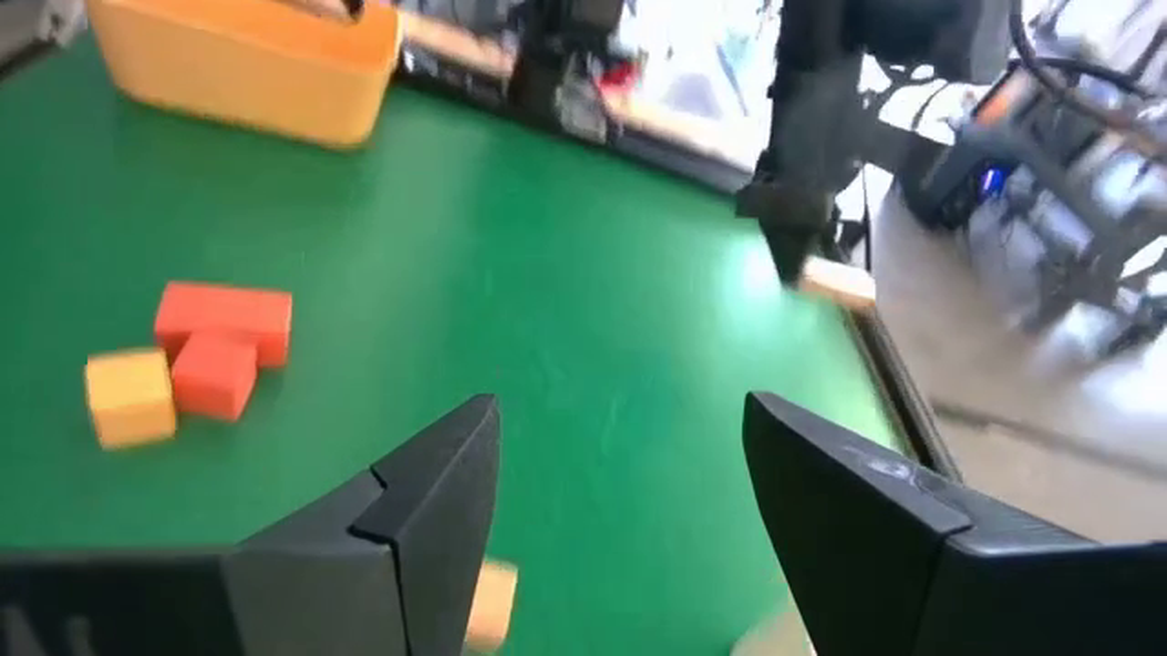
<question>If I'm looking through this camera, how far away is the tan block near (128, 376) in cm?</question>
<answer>26.7</answer>
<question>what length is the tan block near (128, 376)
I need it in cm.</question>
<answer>4.5</answer>
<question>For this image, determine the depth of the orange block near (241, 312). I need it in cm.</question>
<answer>31.1</answer>
